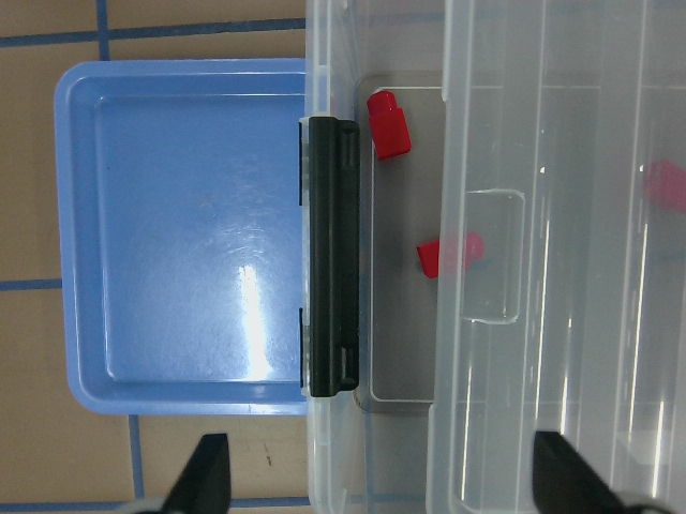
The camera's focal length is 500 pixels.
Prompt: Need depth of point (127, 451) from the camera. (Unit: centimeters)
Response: I'd estimate 50.8 cm.

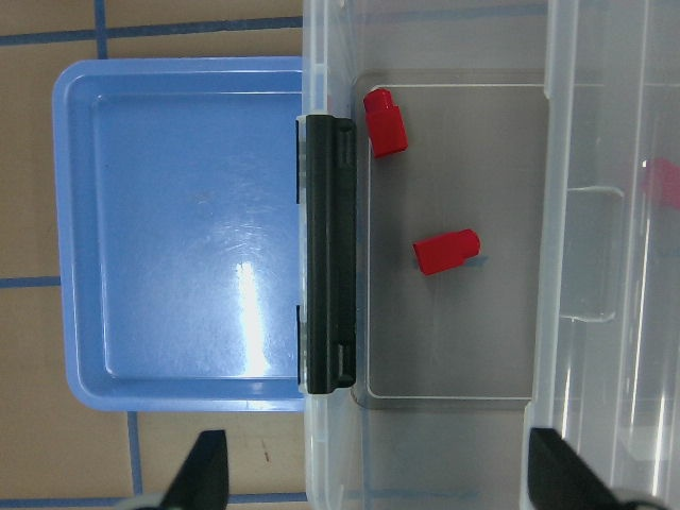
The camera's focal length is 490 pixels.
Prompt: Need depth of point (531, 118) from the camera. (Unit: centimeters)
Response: I'd estimate 46.6 cm.

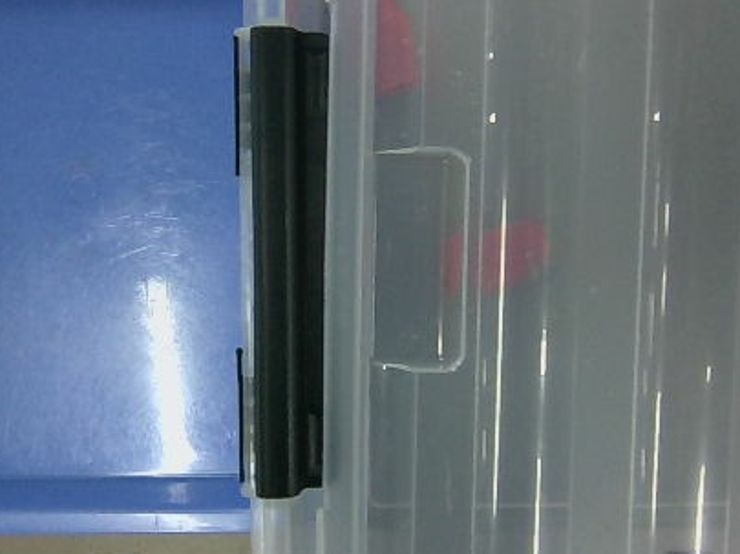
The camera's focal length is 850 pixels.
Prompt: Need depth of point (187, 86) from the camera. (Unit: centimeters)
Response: I'd estimate 47.8 cm.

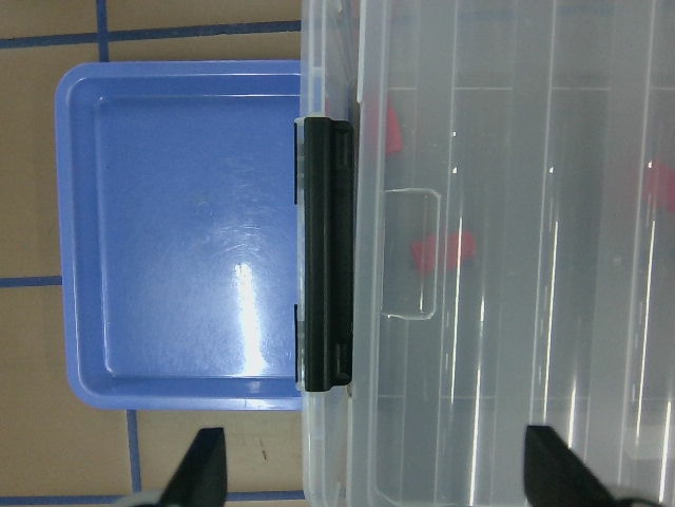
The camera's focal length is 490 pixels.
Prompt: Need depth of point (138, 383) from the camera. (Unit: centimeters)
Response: I'd estimate 49.6 cm.

